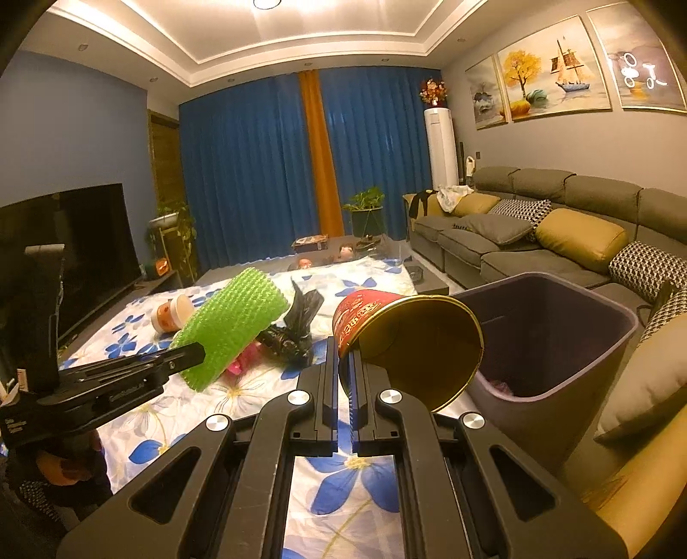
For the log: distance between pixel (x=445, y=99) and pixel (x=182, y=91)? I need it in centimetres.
333
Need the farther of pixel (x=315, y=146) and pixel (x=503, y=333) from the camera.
pixel (x=315, y=146)
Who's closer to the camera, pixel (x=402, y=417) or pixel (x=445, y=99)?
pixel (x=402, y=417)
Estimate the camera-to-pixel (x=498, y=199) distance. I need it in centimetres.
203
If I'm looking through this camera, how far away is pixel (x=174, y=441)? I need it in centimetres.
21
